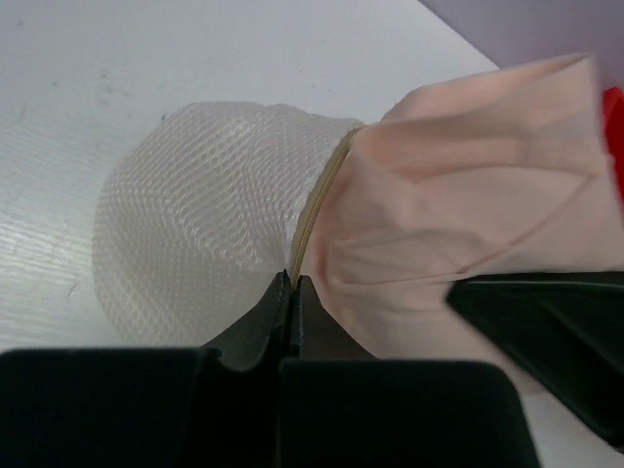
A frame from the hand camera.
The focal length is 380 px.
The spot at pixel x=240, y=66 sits 29.2 cm from the camera.
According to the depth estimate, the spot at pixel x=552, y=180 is 13.3 cm from the camera.
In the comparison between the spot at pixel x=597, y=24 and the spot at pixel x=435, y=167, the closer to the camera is the spot at pixel x=435, y=167.
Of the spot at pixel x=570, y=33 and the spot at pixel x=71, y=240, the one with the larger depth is the spot at pixel x=570, y=33.
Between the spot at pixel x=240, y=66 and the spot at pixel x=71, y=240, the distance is 17.4 cm.
